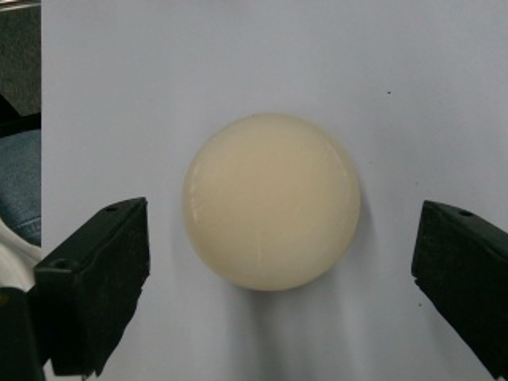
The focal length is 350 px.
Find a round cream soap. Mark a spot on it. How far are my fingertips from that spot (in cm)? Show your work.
Where the fingertips would meet: pixel (274, 210), depth ≈ 11.2 cm
Round cream soap: pixel (272, 200), depth ≈ 11.8 cm
Ahead = object depth - fingertip depth = 11.8 - 11.2 = 0.6 cm
Right of the fingertips ≈ 0.0 cm
Down from the fingertips ≈ -0.3 cm
Straight-line distance = √(ahead² + right² + down²) = √(0.6² + 0.0² + (-0.3)²) = 0.7 cm
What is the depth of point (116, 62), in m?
0.179
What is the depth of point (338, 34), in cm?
17.5
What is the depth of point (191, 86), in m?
0.173
